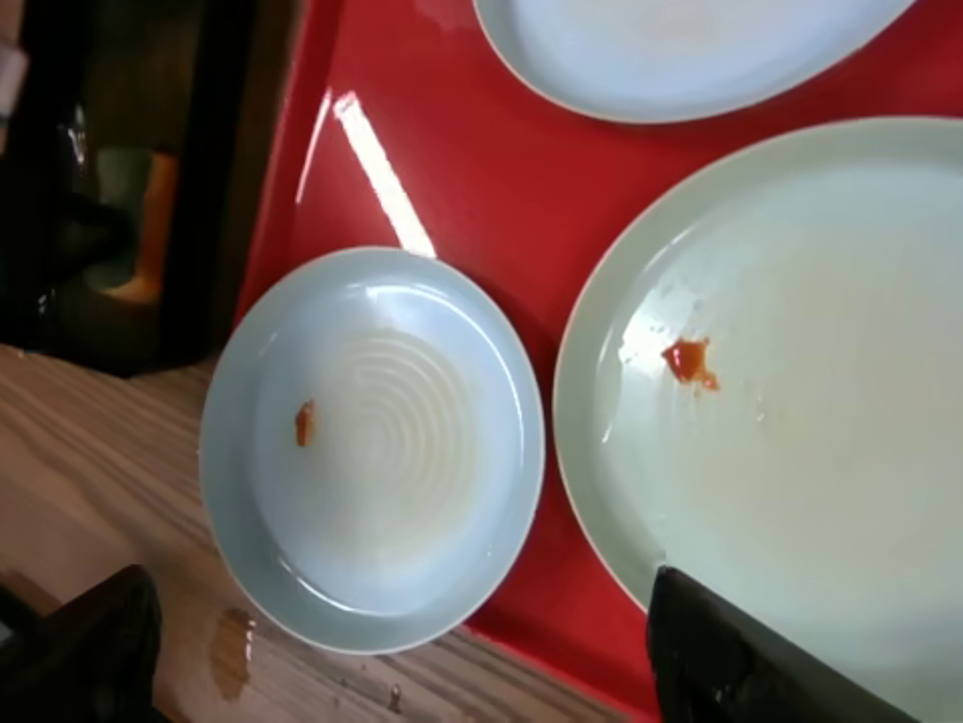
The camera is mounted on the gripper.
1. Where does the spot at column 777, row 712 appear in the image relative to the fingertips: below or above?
Below.
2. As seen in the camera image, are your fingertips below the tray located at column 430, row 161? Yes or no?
Yes.
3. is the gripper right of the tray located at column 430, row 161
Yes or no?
No.
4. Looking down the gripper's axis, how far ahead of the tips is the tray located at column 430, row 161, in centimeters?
25.9 cm.
